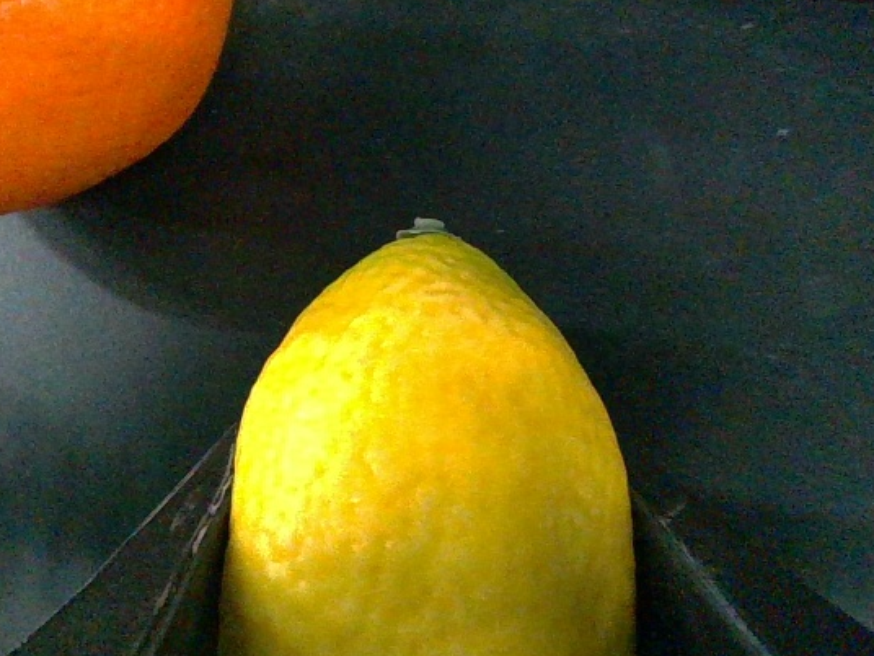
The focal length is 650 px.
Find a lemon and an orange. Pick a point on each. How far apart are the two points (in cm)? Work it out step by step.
Lemon: pixel (426, 475), depth ≈ 6.5 cm
Orange: pixel (20, 35), depth ≈ 8.7 cm
Gap across the image ≈ 7.5 cm
Depth gap = 8.7 − 6.5 = 2.2 cm
Distance = √(gap across the image² + depth gap²) = √(7.5² + 2.2²) = 7.8 cm
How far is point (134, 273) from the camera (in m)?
0.14
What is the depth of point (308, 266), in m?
0.13
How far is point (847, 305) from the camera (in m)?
0.12
